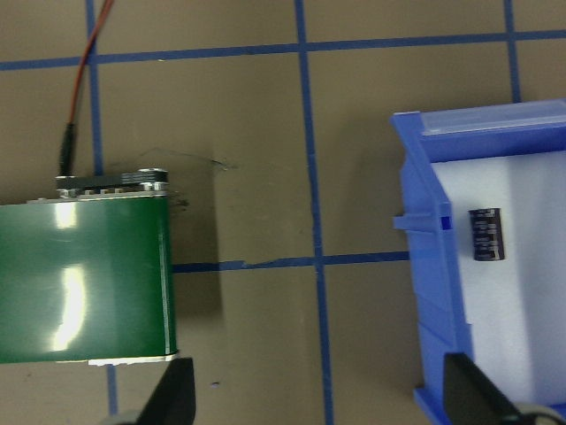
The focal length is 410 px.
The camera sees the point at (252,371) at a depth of 0.456m.
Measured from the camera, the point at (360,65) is 0.463m away.
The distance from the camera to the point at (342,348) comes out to 0.457m.
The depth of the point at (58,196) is 0.457m.
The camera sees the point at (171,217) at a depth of 0.457m.
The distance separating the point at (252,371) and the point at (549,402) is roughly 0.326m.
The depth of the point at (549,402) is 0.441m.
